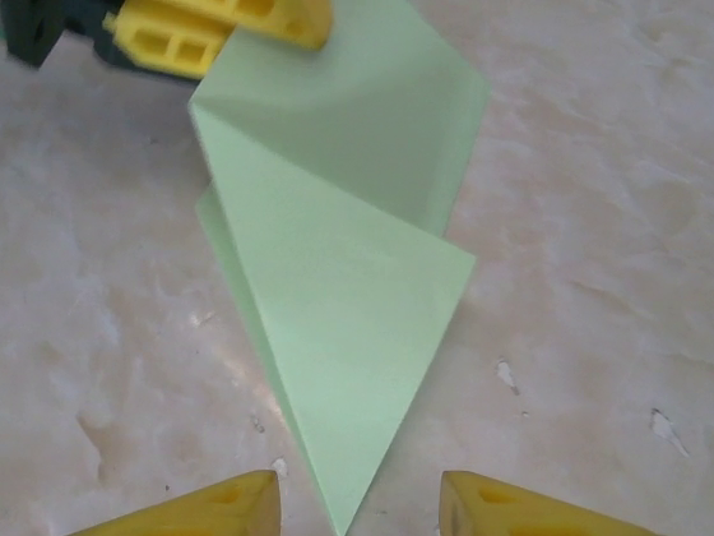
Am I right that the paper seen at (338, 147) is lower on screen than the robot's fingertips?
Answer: No.
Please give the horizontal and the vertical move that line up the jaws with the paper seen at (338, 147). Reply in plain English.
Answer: Roughly 0.3 inches to the left and 1.9 inches up.
